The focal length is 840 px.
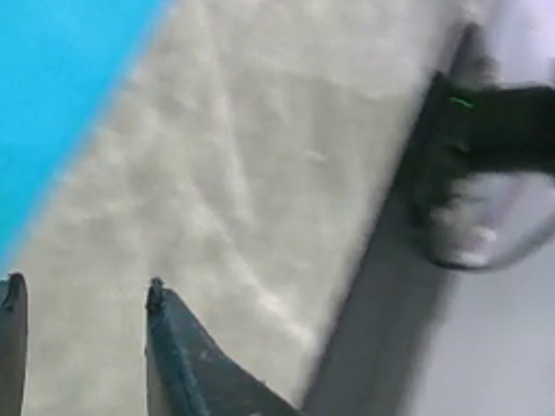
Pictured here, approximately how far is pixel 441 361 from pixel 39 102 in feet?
1.460

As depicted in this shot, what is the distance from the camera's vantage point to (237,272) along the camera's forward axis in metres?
0.384

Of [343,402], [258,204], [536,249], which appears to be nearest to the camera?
[258,204]

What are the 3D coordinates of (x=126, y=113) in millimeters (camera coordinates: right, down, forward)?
(-57, -36, 313)

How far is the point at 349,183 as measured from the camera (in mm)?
492

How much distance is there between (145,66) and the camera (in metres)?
0.324

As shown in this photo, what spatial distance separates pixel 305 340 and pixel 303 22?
0.166 m

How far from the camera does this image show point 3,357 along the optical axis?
11.2cm

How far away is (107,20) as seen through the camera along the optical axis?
11.20 inches

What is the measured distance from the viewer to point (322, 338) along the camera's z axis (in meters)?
0.460

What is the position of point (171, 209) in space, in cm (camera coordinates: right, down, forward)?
(-4.3, 0.0, 33.8)

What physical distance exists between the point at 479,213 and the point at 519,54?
226 millimetres

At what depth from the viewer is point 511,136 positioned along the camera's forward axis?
0.588m

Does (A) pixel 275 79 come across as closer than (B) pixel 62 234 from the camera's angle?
No

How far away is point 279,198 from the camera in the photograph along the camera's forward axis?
420 mm

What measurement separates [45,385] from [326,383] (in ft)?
0.714

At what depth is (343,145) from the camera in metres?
0.487

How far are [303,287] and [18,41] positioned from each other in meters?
0.234

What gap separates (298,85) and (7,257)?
220 millimetres

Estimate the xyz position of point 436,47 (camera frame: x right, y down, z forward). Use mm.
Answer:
(112, -116, 629)

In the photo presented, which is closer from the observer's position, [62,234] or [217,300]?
[62,234]

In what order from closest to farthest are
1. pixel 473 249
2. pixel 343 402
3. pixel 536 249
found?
pixel 343 402, pixel 473 249, pixel 536 249

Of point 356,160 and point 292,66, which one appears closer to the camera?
point 292,66
